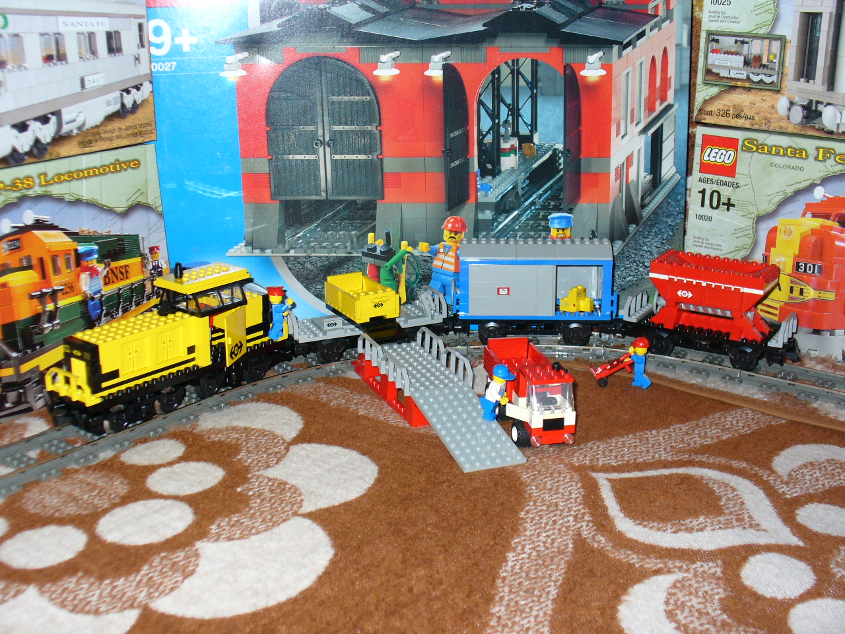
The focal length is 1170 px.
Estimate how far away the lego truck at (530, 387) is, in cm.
87.3
